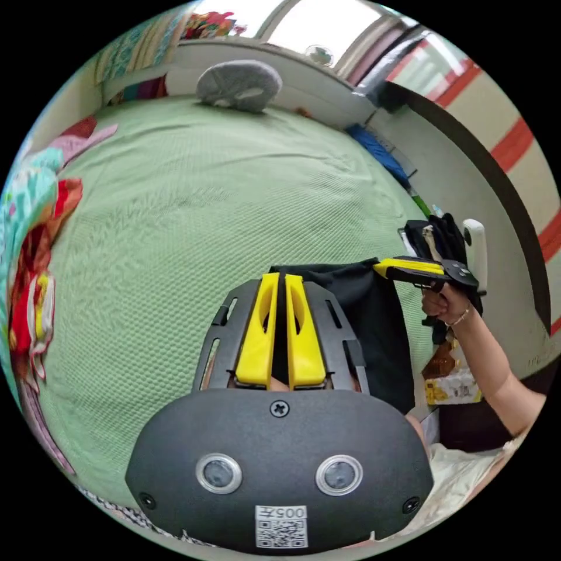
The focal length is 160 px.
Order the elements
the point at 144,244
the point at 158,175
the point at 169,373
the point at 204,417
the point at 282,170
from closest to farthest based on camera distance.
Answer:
the point at 204,417
the point at 169,373
the point at 144,244
the point at 158,175
the point at 282,170

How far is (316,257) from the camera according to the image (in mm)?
281

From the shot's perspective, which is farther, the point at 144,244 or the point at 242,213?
the point at 242,213

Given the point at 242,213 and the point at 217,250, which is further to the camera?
the point at 242,213

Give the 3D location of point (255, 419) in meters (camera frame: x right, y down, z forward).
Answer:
(-0.009, 0.045, 0.043)

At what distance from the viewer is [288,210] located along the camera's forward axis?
29.6 cm

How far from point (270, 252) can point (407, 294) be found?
38.7 centimetres

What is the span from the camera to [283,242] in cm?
26.2

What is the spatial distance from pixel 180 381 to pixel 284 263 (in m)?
0.21

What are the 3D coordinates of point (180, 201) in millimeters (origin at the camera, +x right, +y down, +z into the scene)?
(-169, -137, 220)

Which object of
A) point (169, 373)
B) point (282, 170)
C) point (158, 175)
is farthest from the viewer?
point (282, 170)

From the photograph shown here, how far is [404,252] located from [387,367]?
1.240 ft

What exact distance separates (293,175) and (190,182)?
245 millimetres

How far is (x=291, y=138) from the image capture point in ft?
1.66

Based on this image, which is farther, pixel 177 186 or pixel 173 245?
pixel 177 186

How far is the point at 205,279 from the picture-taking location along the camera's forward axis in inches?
7.61

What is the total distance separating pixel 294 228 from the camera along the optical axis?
28.3 cm

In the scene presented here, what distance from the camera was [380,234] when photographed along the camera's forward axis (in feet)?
1.36

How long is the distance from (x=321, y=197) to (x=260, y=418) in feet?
1.38

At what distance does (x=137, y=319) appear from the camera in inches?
5.70

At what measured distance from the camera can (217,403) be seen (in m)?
0.05

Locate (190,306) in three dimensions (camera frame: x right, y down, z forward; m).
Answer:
(-0.109, 0.025, 0.175)

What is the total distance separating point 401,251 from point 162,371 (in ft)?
2.03
